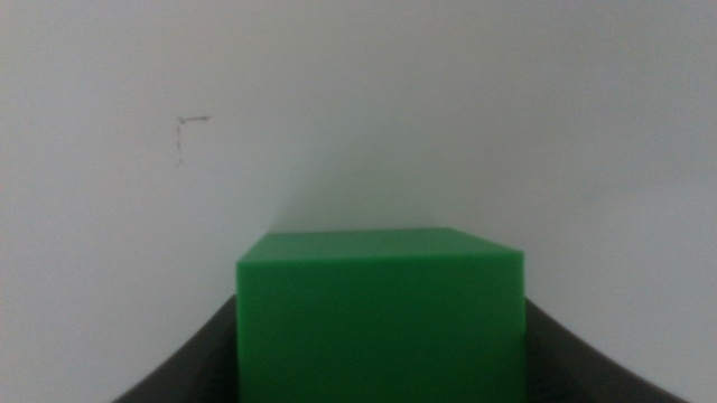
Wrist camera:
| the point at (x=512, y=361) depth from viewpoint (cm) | 9.5 |
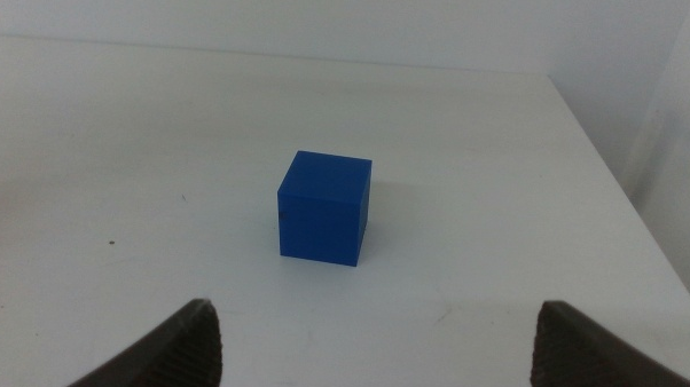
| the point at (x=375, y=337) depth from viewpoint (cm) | 27.8 |
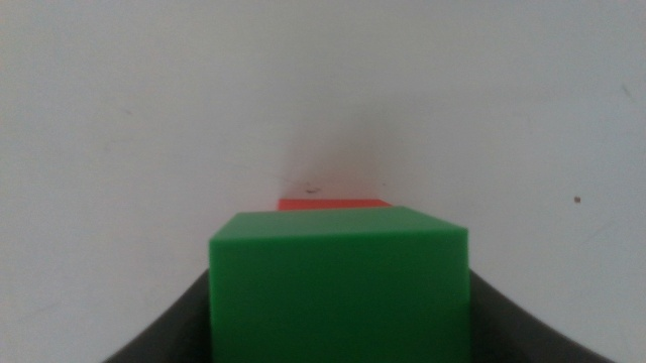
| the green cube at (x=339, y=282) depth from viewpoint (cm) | 9.8 |
